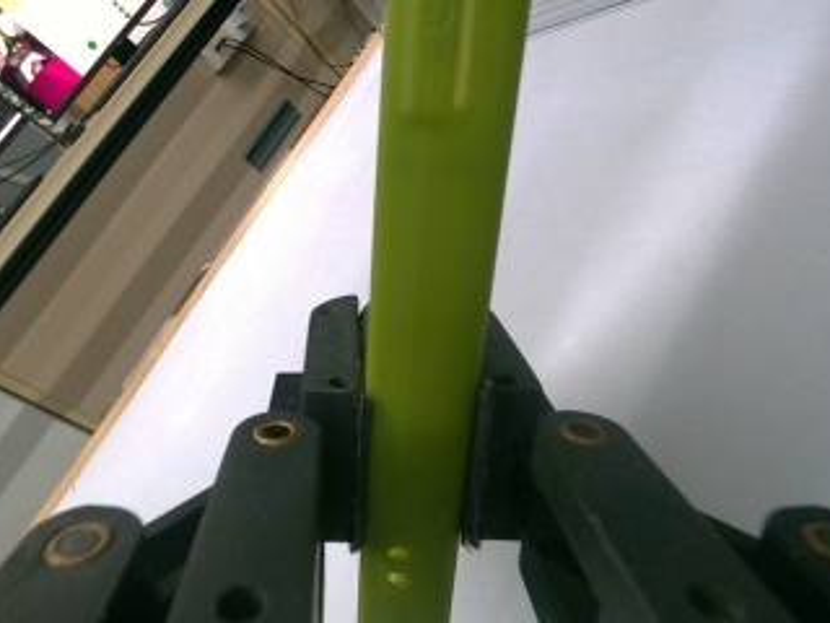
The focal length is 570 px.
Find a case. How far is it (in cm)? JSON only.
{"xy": [439, 195], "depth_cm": 6.9}
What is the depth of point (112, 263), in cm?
139.0
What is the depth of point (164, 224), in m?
1.445
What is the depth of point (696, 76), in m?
0.204
